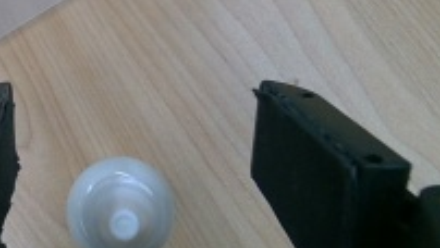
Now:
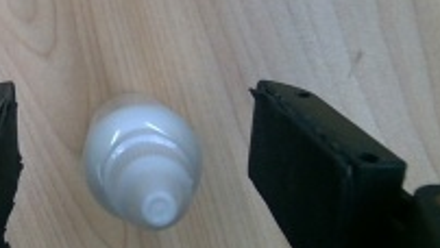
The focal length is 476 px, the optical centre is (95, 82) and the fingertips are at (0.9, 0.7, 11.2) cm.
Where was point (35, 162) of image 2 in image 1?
[35, 245]
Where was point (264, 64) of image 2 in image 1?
[217, 109]
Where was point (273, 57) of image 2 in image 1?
[223, 102]
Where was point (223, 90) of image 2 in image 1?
[188, 141]
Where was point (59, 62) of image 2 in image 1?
[38, 149]
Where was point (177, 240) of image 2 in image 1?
out of view
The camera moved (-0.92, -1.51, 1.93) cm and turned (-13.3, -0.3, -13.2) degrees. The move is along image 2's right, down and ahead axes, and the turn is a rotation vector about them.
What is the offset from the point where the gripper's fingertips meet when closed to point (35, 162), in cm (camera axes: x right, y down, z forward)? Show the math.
Match in image 1: (35, 245)
Lens distortion: small
Corrected for the turn = (35, 245) rotated by (13.3, 0.3, 13.2) degrees = (19, 113)
Parallax in y = 113 − 162 = -49 px
Pixels from centre = 113 − 82 = 31 px
Depth = (focal length × move down − pixels from centre × move ahead) ÷ parallax = (476 × (-1.51) − 31 × 1.93) ÷ (-49) = (-718.76 − 59.83) ÷ (-49) = -778.59 ÷ (-49) = 15.9 cm
Right of the camera = (x − centre x) × depth ÷ focal length = (35 − 95) × 15.9 ÷ 476 = -2.0 cm
Down from the camera = (y − centre y) × depth ÷ focal length = (162 − 82) × 15.9 ÷ 476 = 2.7 cm
Offset = (right, down, depth) − fingertips = (-2.0, 2.7, 15.9) − (0.9, 0.7, 11.2) = (-2.9, 2.0, 4.7) cm
If I closed now, would that point be between the fingertips? no
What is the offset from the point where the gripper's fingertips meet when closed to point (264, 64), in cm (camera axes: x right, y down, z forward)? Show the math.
Match in image 1: (217, 109)
Lens distortion: small
Corrected for the turn = (217, 109) rotated by (13.3, 0.3, 13.2) degrees = (224, 27)
Parallax in x = 224 − 264 = -40 px
Pixels from centre = 224 − 95 = 129 px
Depth = (focal length × move right − pixels from centre × move ahead) ÷ parallax = (476 × (-0.92) − 129 × 1.93) ÷ (-40) = (-437.92 − 248.97) ÷ (-40) = -686.89 ÷ (-40) = 17.2 cm
Right of the camera = (x − centre x) × depth ÷ focal length = (264 − 95) × 17.2 ÷ 476 = 6.1 cm
Down from the camera = (y − centre y) × depth ÷ focal length = (64 − 82) × 17.2 ÷ 476 = -0.7 cm
Offset = (right, down, depth) − fingertips = (6.1, -0.7, 17.2) − (0.9, 0.7, 11.2) = (5.2, -1.4, 6.0) cm
If I closed now, would that point be between the fingertips? no
